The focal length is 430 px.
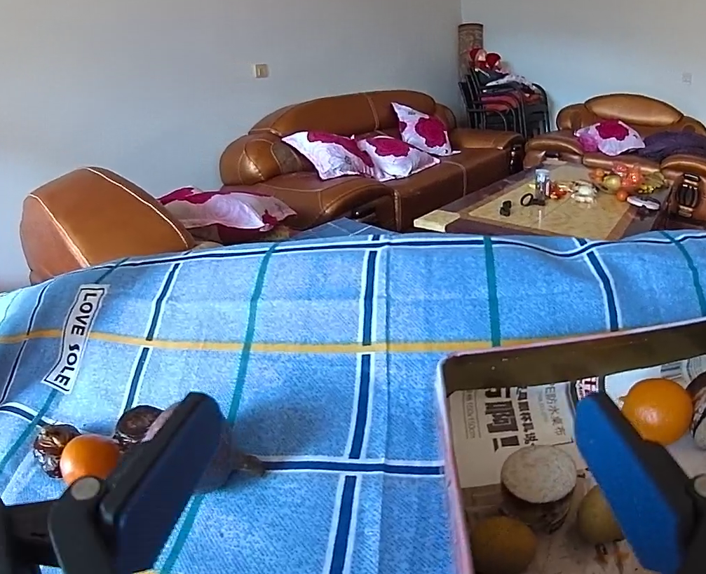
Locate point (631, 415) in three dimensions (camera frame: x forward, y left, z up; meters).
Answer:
(0.175, -0.137, -0.066)

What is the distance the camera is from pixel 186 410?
0.317 feet

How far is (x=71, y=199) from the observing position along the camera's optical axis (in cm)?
95.9

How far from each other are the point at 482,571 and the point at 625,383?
0.473ft

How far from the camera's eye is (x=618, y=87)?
121.22 inches

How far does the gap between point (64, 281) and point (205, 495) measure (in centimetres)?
26.3

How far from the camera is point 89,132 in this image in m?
1.782

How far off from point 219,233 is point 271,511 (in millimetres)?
1246

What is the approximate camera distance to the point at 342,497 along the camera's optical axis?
0.616ft

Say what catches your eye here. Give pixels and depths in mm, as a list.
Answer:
- pink-rimmed metal tin (582,350): 205 mm

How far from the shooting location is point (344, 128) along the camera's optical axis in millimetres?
2606

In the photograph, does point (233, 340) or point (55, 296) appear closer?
point (233, 340)

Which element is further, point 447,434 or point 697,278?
point 697,278

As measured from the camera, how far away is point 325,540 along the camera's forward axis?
0.167 m

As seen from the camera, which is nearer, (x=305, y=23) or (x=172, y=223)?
(x=172, y=223)

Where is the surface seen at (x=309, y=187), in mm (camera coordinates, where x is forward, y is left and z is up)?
(1989, 210, 468)

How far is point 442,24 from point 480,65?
605 millimetres

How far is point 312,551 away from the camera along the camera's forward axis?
162 millimetres
